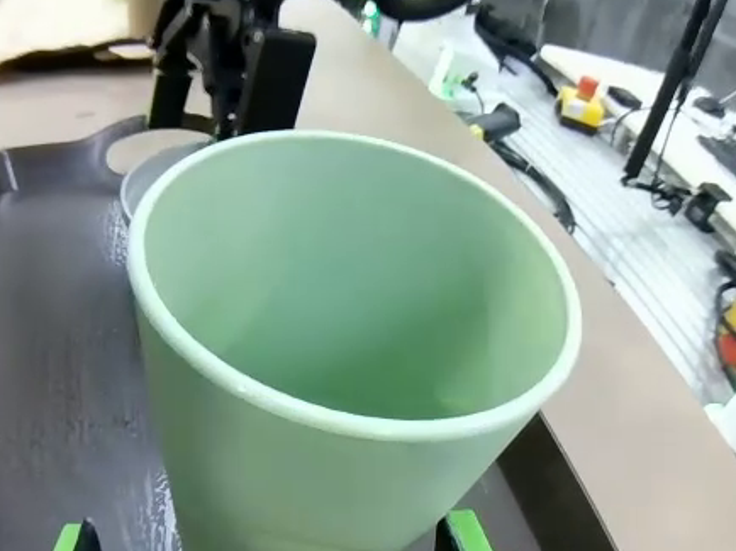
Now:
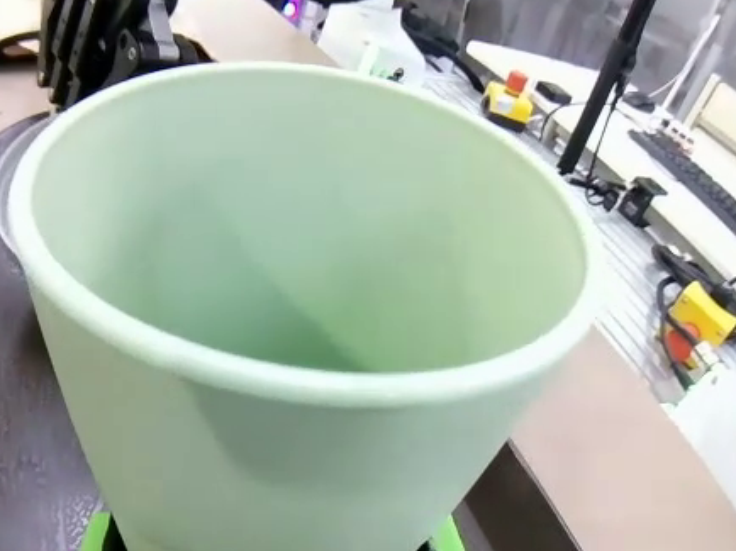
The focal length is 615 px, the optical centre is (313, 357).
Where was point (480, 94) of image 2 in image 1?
[553, 97]
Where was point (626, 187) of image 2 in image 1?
[692, 192]
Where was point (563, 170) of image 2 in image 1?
[629, 175]
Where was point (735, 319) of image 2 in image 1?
out of view
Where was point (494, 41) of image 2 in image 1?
[570, 44]
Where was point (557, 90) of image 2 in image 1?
[627, 95]
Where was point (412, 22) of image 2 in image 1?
[490, 25]
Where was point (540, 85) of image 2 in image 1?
[611, 90]
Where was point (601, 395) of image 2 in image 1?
[640, 388]
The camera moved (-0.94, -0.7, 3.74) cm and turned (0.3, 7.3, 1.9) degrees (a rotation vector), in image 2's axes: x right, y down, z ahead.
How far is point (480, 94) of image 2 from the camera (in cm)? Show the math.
Same point in image 1: (553, 97)
Lens distortion: too large to triangulate
Depth ≈ 111.2 cm
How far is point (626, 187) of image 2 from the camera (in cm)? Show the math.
Same point in image 1: (692, 192)
Lens distortion: too large to triangulate
Depth ≈ 85.6 cm
